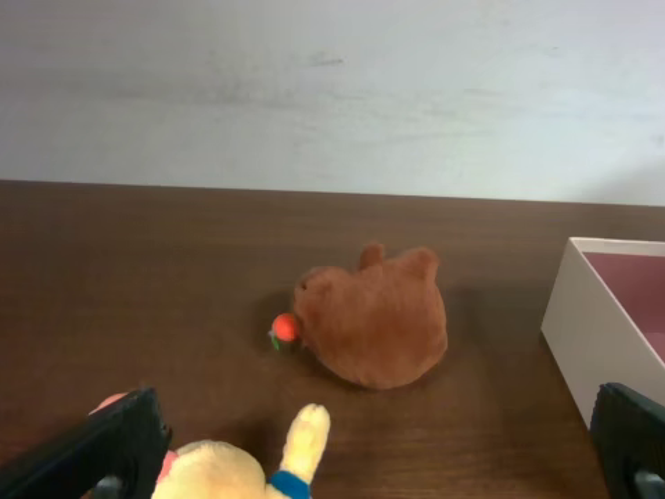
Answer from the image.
**Sideways and up-down adjustment to point the claw at the yellow plush toy at column 214, row 470, in centimetres?**
I'd say 7.4 cm to the left and 10.2 cm down.

**Need depth of the yellow plush toy at column 214, row 470 from the camera. Use centimetres.**
19.8 cm, roughly.

**What is the depth value of the brown plush animal at column 369, row 311, in centimetres?**
Close to 29.8 cm.

**Is the robot's tool lined up with the brown plush animal at column 369, row 311, allowing 4 cm of error? Reply YES or NO.**
NO

